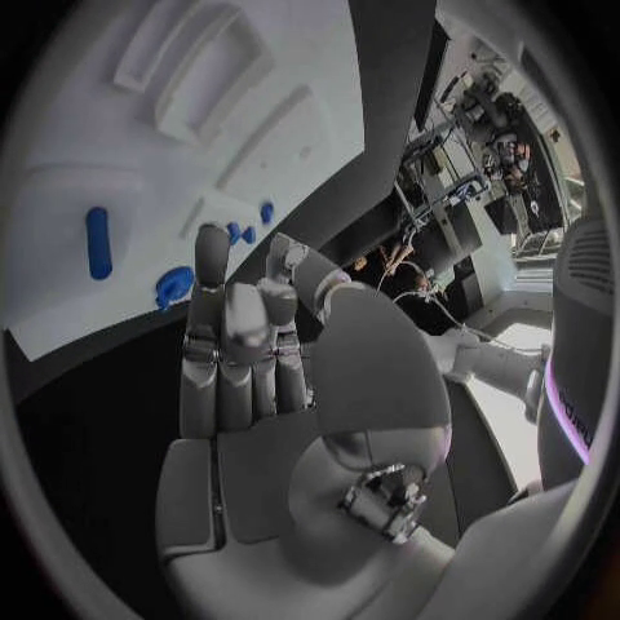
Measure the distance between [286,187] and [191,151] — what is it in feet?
0.45

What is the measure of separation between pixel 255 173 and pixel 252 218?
0.264 feet

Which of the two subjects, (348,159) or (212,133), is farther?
(348,159)

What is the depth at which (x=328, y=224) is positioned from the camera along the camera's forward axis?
1.682 ft

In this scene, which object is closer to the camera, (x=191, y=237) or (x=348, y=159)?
(x=191, y=237)

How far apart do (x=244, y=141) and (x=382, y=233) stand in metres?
1.49

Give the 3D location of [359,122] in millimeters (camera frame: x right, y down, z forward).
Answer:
(68, -185, 160)

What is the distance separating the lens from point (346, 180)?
1.004 feet

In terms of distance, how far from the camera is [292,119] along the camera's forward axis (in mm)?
116

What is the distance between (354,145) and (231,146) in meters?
0.18

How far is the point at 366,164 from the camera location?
28.0 cm

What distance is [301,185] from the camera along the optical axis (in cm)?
22.9

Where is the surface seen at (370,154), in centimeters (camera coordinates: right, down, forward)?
(11.8, -22.3, 25.1)

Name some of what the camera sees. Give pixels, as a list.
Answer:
- blue peg (98, 242)

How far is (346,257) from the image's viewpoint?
1665mm

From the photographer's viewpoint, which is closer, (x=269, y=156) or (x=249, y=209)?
(x=269, y=156)

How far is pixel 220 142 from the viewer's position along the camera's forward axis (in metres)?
0.11

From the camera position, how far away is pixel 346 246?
5.337 feet
